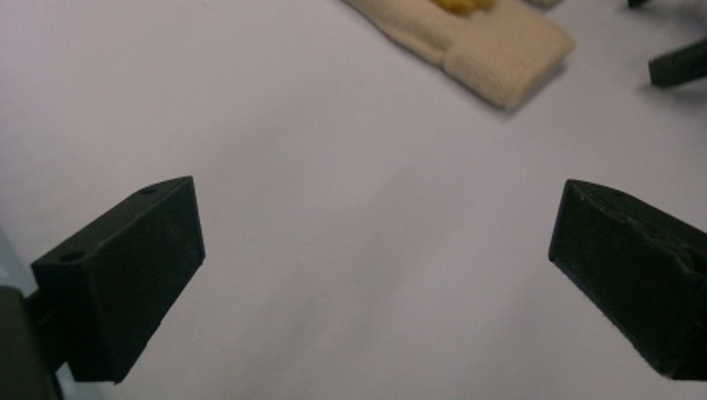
The point at [324, 45] sits deeper in the scene than the point at [401, 159], by 0.040 metres.
The point at [656, 269] has a depth from the camera of 0.060 metres.
The segment joining the point at [190, 285] and the point at [334, 172] has a length of 0.092 metres.
